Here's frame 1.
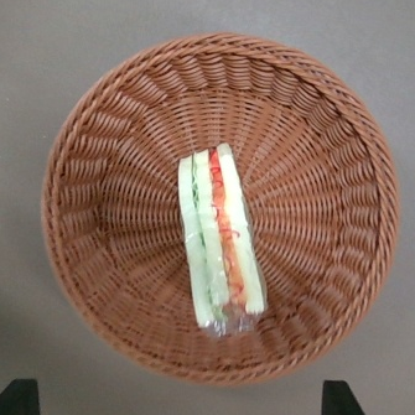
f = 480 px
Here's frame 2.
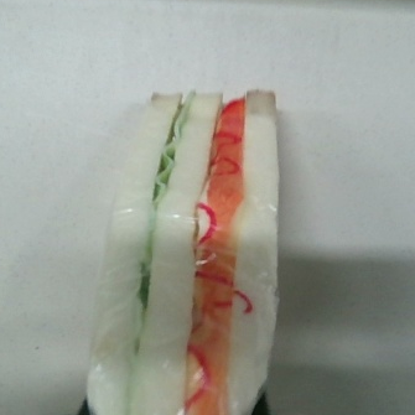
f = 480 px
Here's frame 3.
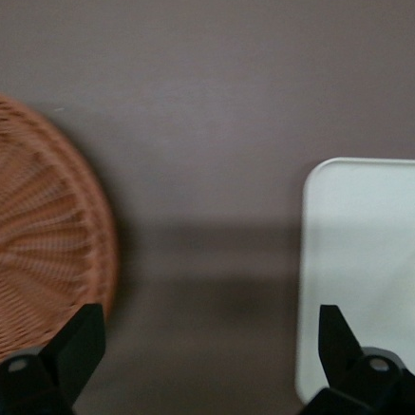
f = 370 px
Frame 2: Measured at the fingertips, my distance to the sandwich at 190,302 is 5.1 cm.
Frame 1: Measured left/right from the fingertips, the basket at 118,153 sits 7.7 cm left.
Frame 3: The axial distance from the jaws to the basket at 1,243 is 17.9 cm.
